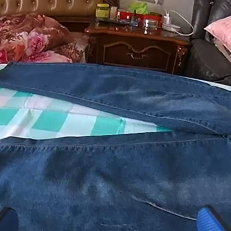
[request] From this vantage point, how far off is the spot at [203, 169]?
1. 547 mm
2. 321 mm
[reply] 2
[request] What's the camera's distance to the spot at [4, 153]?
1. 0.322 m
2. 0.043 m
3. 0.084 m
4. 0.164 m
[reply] 1
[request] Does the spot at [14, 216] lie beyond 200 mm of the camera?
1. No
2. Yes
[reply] 1
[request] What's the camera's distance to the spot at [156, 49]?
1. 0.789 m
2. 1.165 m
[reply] 2
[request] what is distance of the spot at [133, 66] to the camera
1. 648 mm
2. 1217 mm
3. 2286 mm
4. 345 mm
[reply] 2
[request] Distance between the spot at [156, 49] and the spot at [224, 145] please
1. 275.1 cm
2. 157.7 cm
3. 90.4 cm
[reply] 3
